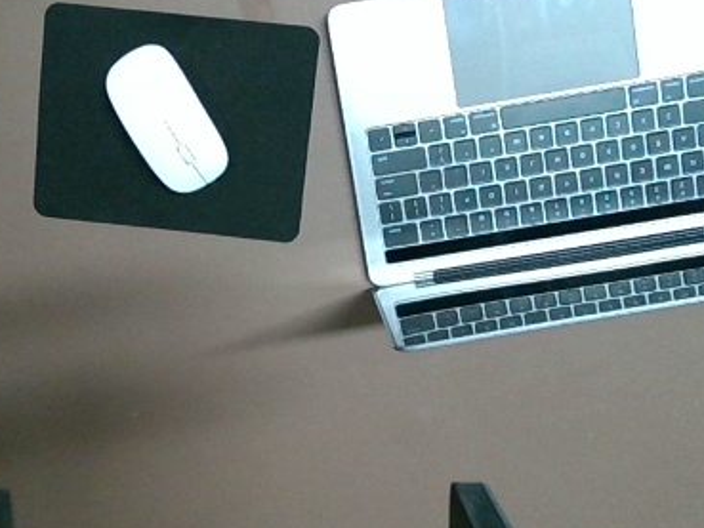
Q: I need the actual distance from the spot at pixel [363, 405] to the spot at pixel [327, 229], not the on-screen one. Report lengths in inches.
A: The distance is about 5.6in.
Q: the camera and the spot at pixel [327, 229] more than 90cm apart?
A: No.
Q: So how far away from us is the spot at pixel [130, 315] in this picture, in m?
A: 0.567m from the camera.
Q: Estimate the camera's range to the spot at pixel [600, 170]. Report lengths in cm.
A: The depth is 56.3cm.
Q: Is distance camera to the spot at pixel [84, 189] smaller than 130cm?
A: Yes.
